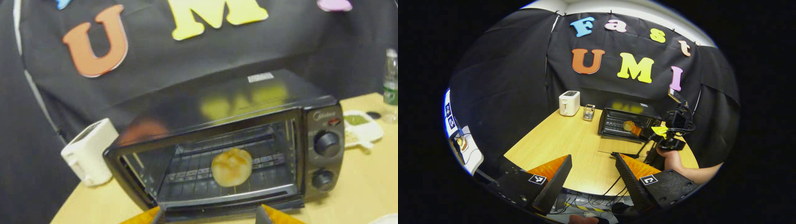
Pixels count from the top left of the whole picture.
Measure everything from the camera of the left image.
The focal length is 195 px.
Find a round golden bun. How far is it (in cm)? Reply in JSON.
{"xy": [231, 167], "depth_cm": 33.4}
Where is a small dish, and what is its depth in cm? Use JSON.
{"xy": [359, 125], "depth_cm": 39.3}
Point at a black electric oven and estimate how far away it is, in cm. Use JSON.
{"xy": [326, 121], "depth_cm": 20.8}
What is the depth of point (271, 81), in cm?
33.5
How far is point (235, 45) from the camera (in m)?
0.624
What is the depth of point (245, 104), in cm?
25.9
